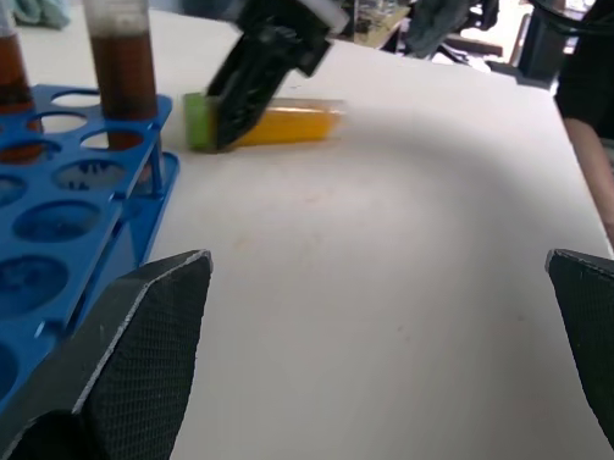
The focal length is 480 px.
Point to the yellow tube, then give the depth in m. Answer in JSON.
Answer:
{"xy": [292, 123], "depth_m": 0.342}

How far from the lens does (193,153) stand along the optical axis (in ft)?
1.065

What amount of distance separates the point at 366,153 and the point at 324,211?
0.302 feet

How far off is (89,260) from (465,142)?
31.6cm

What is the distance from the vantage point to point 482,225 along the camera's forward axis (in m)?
0.281

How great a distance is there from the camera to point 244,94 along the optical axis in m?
0.295

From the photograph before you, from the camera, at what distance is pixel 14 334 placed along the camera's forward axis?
0.427 feet

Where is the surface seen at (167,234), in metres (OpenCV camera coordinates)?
(-0.070, 0.002, 0.249)

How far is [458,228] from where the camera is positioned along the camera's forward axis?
0.275m

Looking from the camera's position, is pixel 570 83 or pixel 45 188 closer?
pixel 45 188

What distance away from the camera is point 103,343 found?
64mm

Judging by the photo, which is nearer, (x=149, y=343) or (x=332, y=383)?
(x=149, y=343)

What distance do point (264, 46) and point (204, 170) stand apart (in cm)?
8.4

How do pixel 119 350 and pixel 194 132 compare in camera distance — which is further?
pixel 194 132

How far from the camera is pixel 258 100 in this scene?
302 mm

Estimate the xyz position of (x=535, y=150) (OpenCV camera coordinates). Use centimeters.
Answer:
(18.9, -6.6, 38.8)

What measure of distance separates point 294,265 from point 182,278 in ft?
0.497

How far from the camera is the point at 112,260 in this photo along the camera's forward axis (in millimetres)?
182
